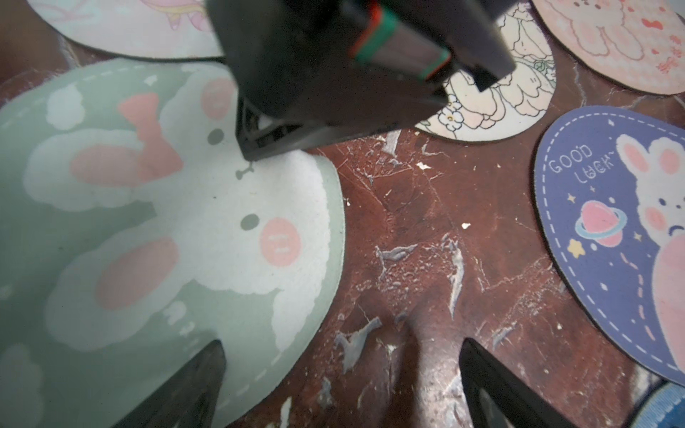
- TCP correction for the Good Luck coaster @ (611, 222) (mm; use signs: + is right and down): [+171, -15]
- the green coaster @ (166, 229) forward offset from the jaw tips along the gripper's axis (mm): 32
- left-right and up-down from the gripper's centerline to the flower-outline coaster @ (493, 96) (mm; count right and down as positive): [+107, -81]
- Wrist camera up/down from the tool axis toward the green coaster @ (166, 229): up
- L/R of the green coaster @ (166, 229) w.r.t. gripper: left
- the Good Luck coaster @ (611, 222) axial distance ahead of gripper (mm): 70
